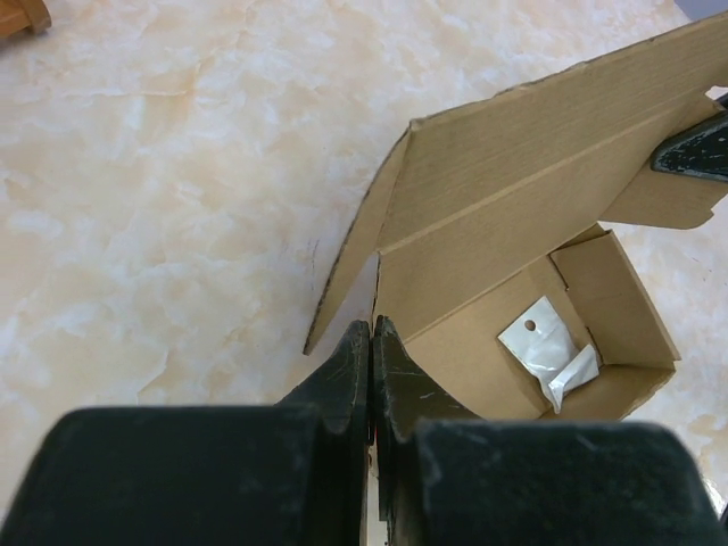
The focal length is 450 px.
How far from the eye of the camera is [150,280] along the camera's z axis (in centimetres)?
24.5

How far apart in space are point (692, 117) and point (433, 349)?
0.172m

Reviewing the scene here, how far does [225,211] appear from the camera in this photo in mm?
270

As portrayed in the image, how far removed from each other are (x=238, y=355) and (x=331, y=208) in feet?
0.361

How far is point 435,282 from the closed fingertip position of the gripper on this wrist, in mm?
39

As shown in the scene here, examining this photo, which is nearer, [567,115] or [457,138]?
[457,138]

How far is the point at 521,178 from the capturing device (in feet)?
0.478

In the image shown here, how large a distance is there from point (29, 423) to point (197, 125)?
0.620ft

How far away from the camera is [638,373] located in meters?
0.272

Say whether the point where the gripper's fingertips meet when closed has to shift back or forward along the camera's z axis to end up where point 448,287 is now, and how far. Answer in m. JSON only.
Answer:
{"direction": "forward", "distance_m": 0.041}

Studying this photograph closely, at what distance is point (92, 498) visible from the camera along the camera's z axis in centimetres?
3.0

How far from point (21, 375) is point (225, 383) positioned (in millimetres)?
96

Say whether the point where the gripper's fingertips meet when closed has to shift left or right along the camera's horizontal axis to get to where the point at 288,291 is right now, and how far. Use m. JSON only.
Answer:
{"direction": "left", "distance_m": 0.050}

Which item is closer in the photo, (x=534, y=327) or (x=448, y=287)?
(x=448, y=287)

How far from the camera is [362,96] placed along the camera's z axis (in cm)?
32.9

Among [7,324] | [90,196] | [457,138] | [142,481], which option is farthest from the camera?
[90,196]

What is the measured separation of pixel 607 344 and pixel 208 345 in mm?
251

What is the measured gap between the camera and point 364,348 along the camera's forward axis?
11.5 centimetres

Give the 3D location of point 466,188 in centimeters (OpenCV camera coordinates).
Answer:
(2.8, -2.5, 12.9)

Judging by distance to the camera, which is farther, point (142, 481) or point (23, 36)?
point (23, 36)

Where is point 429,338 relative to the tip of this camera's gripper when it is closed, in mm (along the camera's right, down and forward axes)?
(35, 20, 118)

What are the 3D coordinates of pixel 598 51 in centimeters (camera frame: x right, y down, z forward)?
(22.5, -21.8, 43.1)

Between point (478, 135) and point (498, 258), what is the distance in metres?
0.097

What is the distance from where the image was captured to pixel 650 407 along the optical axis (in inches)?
12.42

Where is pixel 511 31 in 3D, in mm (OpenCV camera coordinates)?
(129, -221, 402)

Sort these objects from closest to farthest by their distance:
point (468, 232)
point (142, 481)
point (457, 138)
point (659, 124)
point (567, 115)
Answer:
1. point (142, 481)
2. point (457, 138)
3. point (567, 115)
4. point (468, 232)
5. point (659, 124)

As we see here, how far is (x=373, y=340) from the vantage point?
0.122 metres
